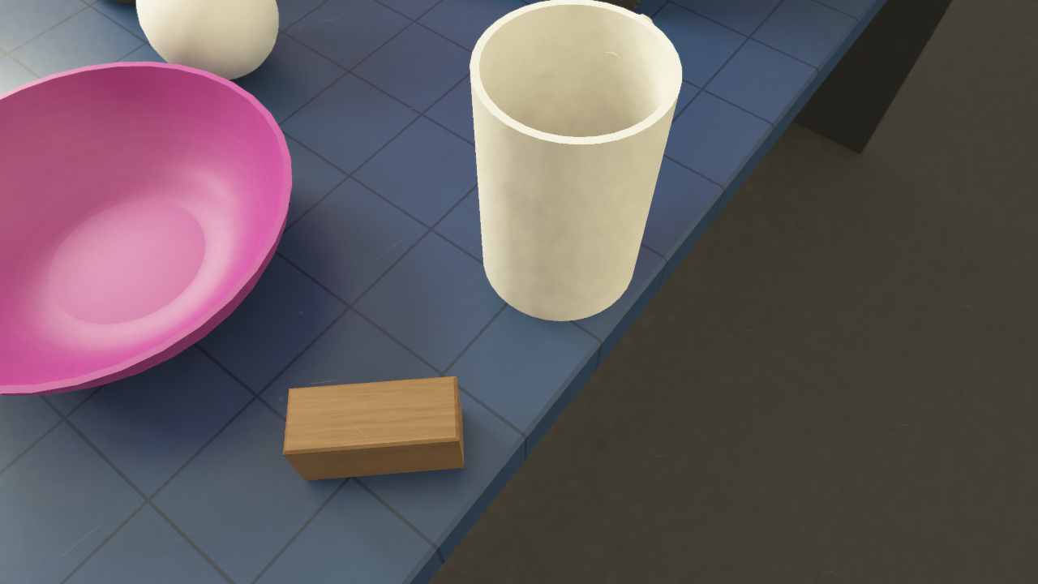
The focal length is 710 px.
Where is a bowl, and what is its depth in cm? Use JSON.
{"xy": [129, 218], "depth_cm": 33.3}
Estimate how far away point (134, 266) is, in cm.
31.8
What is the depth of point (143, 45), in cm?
40.2
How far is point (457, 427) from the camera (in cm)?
25.1
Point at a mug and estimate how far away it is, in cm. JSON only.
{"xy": [568, 186], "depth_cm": 23.3}
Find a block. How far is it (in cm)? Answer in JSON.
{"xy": [375, 428], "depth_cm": 25.0}
